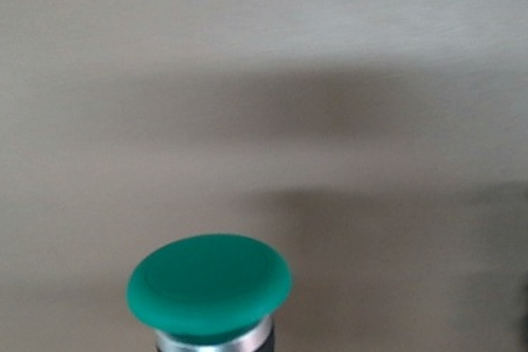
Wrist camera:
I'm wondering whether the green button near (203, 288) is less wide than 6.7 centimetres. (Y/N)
Y
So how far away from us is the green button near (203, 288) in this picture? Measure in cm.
Roughly 12.6 centimetres from the viewpoint.
